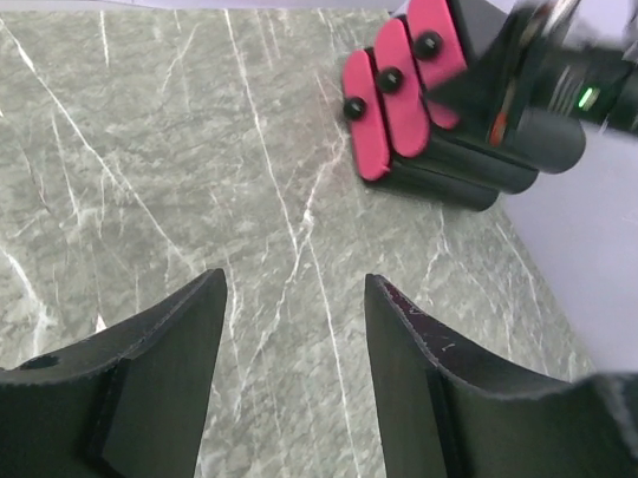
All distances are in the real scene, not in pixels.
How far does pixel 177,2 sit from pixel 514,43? Approximately 361 millimeters.
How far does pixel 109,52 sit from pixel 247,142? Approximately 156 millimeters.
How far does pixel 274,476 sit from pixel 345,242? Approximately 242 millimeters.
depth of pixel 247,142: Approximately 487 millimeters.
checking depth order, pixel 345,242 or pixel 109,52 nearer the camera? Pixel 109,52.
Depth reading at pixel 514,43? Approximately 344 millimeters.
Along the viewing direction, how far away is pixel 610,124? Approximately 334 millimeters.
